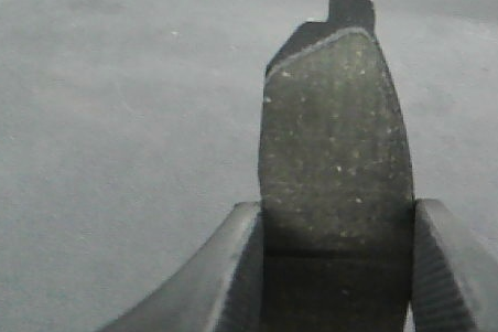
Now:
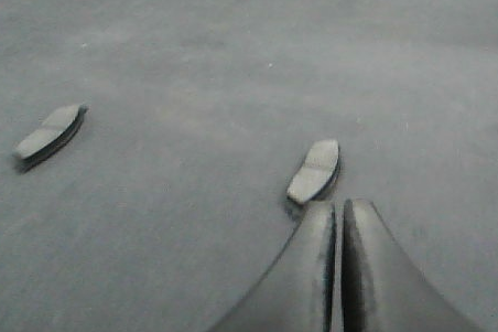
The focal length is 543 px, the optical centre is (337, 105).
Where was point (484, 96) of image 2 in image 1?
[409, 69]
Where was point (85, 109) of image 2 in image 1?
out of view
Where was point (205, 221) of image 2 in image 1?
[86, 228]
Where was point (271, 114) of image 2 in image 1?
[173, 93]
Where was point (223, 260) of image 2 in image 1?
[105, 277]
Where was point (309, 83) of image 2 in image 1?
[218, 55]
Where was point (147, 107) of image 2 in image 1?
[22, 86]
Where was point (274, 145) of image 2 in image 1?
[175, 130]
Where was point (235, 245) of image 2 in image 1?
[121, 257]
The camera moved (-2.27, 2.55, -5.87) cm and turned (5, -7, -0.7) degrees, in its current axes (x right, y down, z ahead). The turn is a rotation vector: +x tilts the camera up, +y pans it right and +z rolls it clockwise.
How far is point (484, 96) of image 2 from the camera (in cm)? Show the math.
Match in image 1: (409, 69)
Lens distortion: small
Corrected for the turn = (409, 69) rotated by (-5, 7, 0.7) degrees = (478, 118)
Disparity in y = 118 − 96 = 22 px
Pixels from centre = 118 − 105 = 13 px
Depth = (focal length × move down − pixels from centre × move ahead) / disparity = (543 × 2.55 − 13 × (-5.87)) / 22 = (1384.65 − (-76.31)) / 22 = 1460.96 / 22 = 66.4 cm
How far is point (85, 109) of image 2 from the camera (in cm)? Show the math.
Match in image 1: out of view, so can't triangulate
Depth ≈ 64.0 cm
